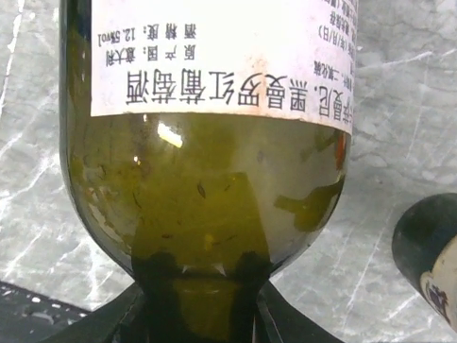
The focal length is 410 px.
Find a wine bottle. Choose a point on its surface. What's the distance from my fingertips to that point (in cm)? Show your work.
Where the fingertips would meet: pixel (204, 276), depth ≈ 14.9 cm
Wine bottle: pixel (206, 84), depth ≈ 7.7 cm
Forward = object depth − fingertip depth = 7.7 − 14.9 = -7.2 cm
Right of the fingertips ≈ 0.3 cm
Down from the fingertips ≈ -4.5 cm
Distance = √(forward² + right² + down²) = √((-7.2)² + 0.3² + (-4.5)²) = 8.5 cm
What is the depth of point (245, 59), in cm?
7.7
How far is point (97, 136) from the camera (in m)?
0.087
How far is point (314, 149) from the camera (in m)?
0.088
